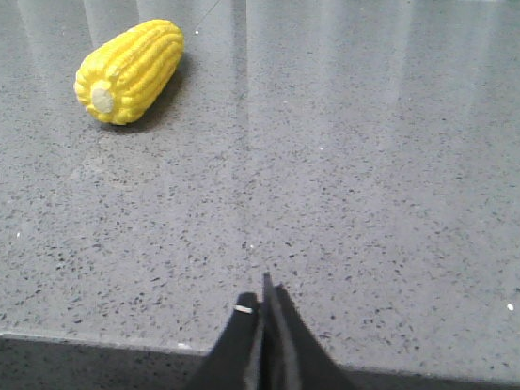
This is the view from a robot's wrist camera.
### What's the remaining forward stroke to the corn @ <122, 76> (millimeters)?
Around 211 millimeters forward.

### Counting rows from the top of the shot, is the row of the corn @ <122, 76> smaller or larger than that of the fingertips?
The row number is smaller for the corn @ <122, 76>.

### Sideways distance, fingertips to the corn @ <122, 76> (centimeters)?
Maybe 9.1 centimeters to the left.

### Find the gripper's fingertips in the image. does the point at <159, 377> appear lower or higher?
In the image, the point at <159, 377> appears lower than the gripper's fingertips.

